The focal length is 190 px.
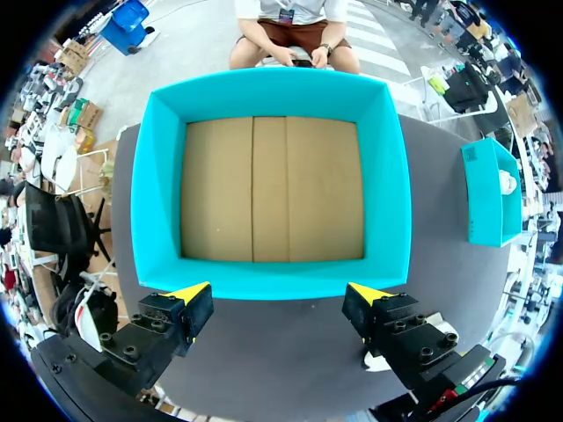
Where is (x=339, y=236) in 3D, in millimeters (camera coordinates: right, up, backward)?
(112, -38, -334)

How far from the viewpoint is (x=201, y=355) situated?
0.34 metres

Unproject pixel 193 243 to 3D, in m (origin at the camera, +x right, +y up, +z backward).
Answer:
(-0.166, -0.053, -0.331)

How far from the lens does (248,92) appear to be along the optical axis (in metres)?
0.25

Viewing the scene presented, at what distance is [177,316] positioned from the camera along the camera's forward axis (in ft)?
0.22

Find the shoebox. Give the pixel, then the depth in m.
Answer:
(272, 189), 0.332 m

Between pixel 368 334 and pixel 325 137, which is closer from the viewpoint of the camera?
pixel 368 334

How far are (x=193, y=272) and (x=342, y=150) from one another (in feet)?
1.12

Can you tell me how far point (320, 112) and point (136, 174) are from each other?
0.33 meters

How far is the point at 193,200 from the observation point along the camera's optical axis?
13.00 inches

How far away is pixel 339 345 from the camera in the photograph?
0.34 meters

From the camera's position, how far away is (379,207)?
27.4cm

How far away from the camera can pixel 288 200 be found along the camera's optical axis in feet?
1.09

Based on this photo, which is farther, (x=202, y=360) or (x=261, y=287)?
(x=202, y=360)

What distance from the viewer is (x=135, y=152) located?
0.33m

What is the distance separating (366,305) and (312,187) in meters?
0.27

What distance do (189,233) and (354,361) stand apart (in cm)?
50.1

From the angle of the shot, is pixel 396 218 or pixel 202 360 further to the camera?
pixel 202 360
